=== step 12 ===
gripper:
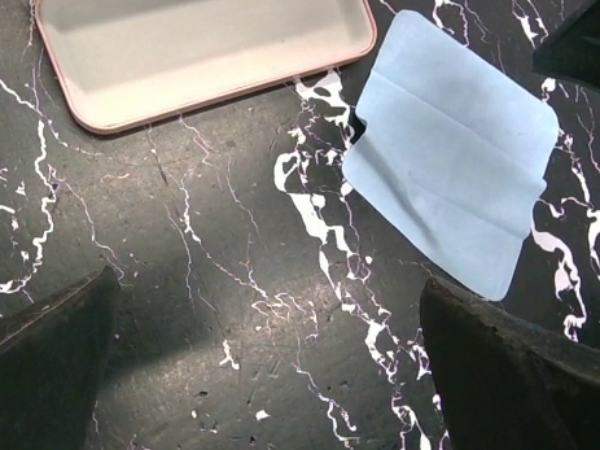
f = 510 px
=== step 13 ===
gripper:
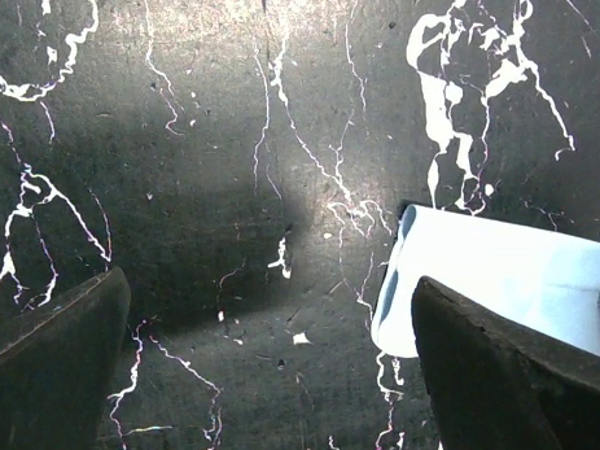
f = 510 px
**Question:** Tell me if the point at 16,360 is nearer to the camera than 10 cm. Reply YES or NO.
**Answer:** YES

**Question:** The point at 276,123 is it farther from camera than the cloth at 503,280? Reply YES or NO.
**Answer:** NO

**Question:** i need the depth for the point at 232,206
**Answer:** about 18.3 cm

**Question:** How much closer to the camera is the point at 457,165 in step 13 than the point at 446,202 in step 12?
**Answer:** 9.6 cm

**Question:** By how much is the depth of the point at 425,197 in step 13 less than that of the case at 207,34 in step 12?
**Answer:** 4.5 cm

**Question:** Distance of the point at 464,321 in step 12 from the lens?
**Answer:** about 11.6 cm

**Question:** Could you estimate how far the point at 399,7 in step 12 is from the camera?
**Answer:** about 29.9 cm

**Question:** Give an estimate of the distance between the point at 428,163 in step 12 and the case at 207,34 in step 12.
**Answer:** about 14.3 cm

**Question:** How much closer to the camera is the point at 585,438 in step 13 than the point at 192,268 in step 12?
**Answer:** 17.6 cm

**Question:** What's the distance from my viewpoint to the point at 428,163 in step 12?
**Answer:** about 29.9 cm

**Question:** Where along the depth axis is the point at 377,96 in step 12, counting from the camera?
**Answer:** about 28.9 cm

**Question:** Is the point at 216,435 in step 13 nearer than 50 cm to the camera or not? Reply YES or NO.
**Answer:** YES

